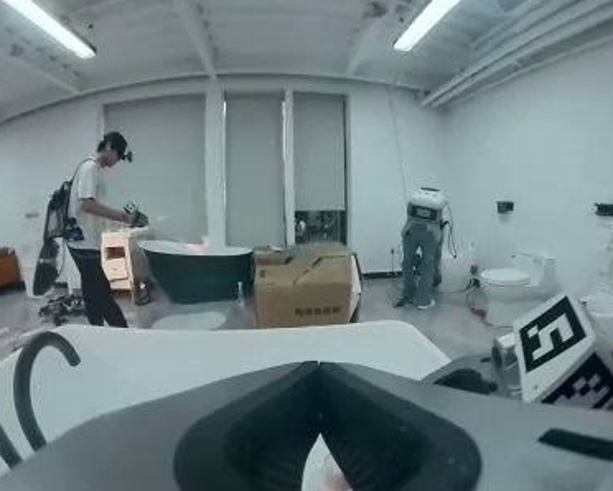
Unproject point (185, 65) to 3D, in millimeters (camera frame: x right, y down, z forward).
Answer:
(-1564, -2296, 2608)

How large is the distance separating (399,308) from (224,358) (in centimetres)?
216.5

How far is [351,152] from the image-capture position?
3305mm

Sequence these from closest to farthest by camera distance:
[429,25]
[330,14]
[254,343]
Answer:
1. [254,343]
2. [429,25]
3. [330,14]

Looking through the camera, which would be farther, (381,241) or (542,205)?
(381,241)

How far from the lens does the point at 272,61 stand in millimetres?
2749

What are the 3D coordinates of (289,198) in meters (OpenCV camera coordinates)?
(-0.237, -0.639, 3.349)

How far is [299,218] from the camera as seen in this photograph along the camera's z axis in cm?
348.6

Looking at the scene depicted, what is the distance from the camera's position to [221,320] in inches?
89.96

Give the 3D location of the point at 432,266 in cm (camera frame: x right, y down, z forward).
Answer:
(132.7, 22.1, 244.8)

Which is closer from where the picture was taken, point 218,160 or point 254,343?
point 254,343

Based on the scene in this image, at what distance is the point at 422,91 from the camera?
3.226 m

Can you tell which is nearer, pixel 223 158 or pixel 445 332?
pixel 445 332

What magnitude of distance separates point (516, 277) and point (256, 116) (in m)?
3.541

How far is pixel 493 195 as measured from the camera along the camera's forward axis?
2677mm

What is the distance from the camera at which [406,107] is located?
3298 millimetres

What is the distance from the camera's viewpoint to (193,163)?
3136 mm

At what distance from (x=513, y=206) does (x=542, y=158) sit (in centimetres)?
65.3

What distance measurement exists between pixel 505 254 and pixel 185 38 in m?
4.520

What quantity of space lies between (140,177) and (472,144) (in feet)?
15.170

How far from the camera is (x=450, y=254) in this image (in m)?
2.843

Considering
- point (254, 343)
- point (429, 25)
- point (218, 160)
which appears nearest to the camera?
point (254, 343)

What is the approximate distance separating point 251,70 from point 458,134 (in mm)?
3062
